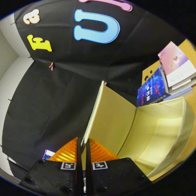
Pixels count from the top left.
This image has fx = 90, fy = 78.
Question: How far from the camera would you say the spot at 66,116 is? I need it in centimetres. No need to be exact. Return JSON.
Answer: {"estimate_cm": 88}

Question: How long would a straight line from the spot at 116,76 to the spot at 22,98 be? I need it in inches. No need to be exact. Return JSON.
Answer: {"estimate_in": 47}

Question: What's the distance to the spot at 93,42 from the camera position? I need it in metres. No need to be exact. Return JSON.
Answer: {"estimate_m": 0.57}

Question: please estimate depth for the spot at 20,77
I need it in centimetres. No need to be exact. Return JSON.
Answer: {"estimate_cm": 125}

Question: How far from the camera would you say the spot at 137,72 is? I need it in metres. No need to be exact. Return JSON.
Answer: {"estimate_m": 0.79}

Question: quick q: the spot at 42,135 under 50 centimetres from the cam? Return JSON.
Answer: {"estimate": false}

